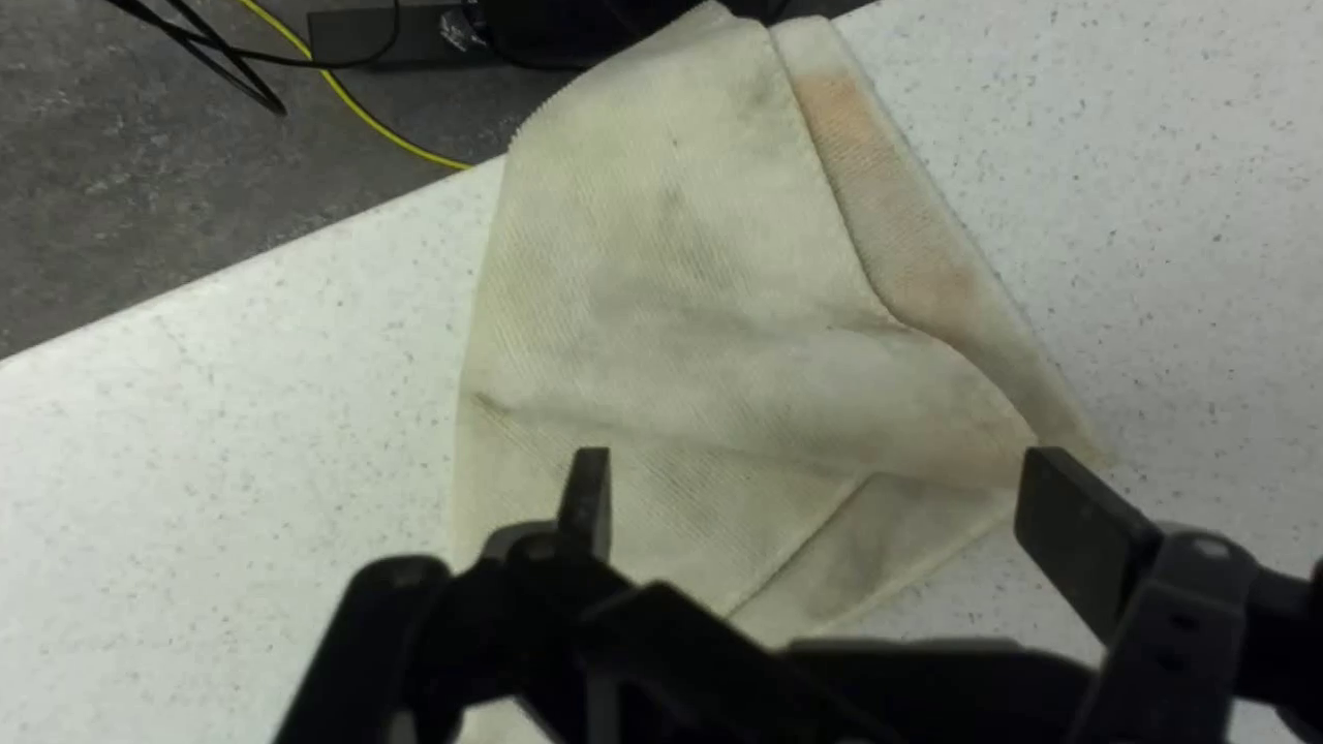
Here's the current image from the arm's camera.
distance camera the beige towel
(Unit: cm)
Answer: Close to 25.9 centimetres.
Does the beige towel have a width larger than 31 centimetres?
Answer: no
